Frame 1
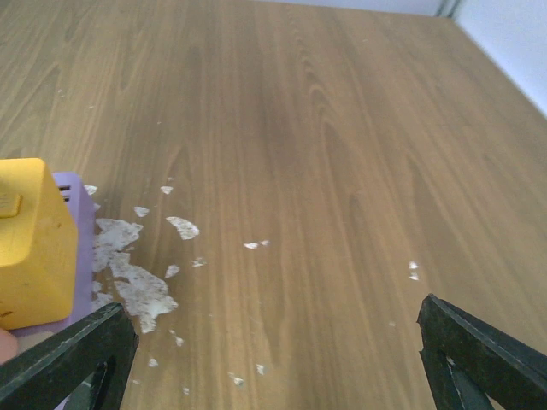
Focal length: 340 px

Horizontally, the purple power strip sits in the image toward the left.
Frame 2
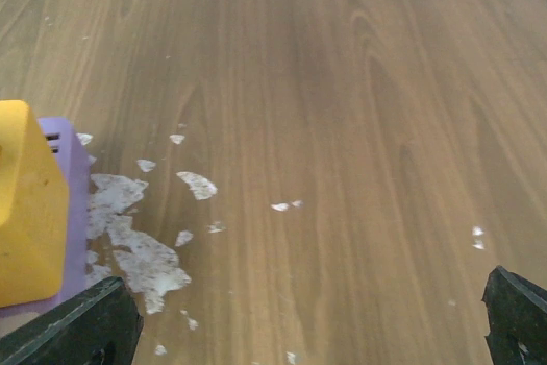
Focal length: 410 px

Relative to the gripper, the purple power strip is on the left.
